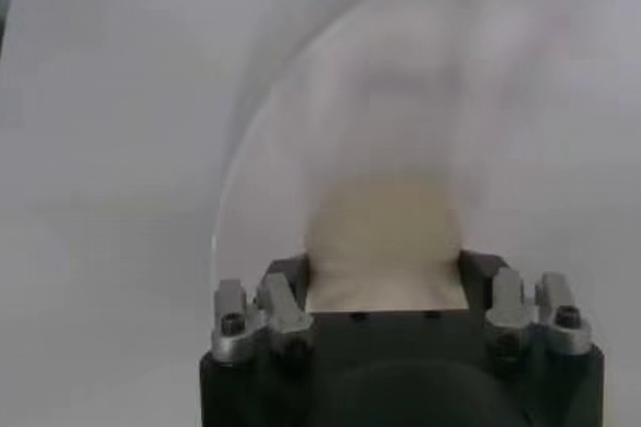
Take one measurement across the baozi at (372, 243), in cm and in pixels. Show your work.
Actual size ≈ 7.1 cm
Endpoints: (306, 243), (460, 243)
Apparent size = 460 - 306 = 154 px
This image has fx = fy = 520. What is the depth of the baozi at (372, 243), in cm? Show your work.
Depth = focal length × actual size / apparent size = 520 × 7.1 / 154 = 24.0 cm
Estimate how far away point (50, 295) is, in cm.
26.8
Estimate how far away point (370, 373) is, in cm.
13.0
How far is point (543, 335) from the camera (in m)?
0.154
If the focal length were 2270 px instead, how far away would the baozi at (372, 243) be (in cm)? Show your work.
Depth = focal length × actual size / apparent size = 2270 × 7.1 / 154 = 104.7 cm
